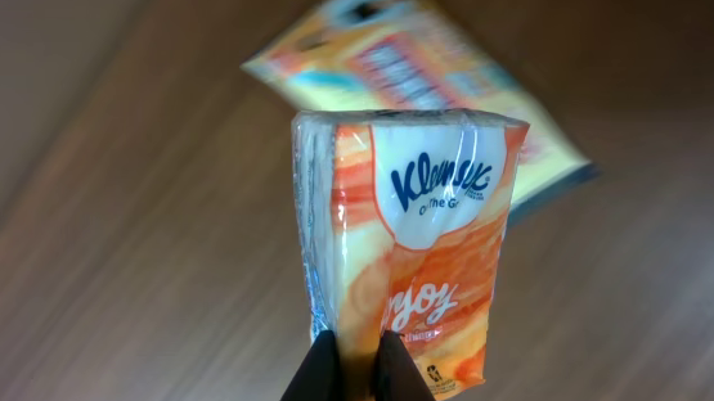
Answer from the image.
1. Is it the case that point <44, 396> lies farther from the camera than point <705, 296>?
Yep
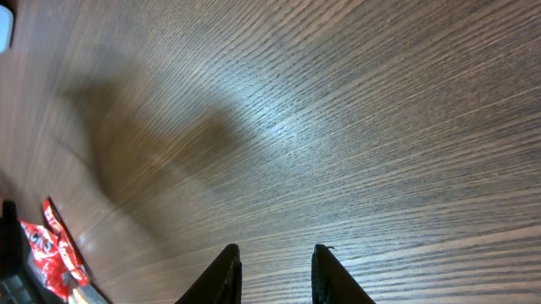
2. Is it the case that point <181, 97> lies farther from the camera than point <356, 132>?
Yep
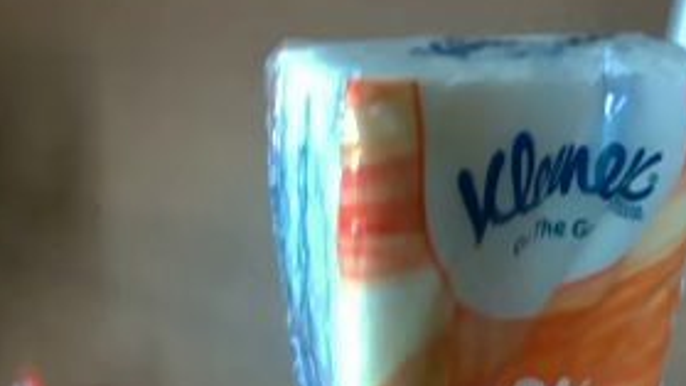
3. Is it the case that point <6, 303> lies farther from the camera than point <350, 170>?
Yep
